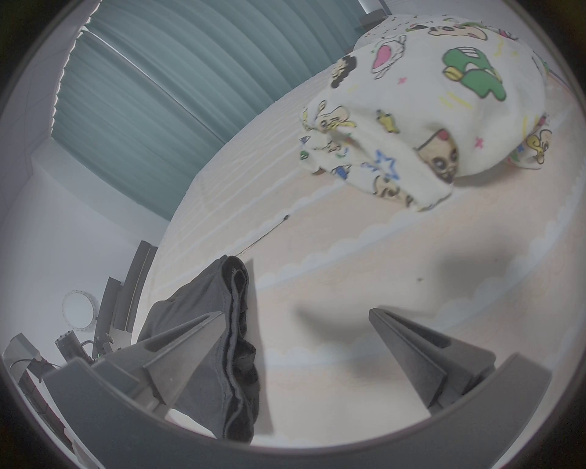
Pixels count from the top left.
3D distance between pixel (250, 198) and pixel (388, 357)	291 mm
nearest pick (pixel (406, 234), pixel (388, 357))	pixel (388, 357)
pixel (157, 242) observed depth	1843 mm
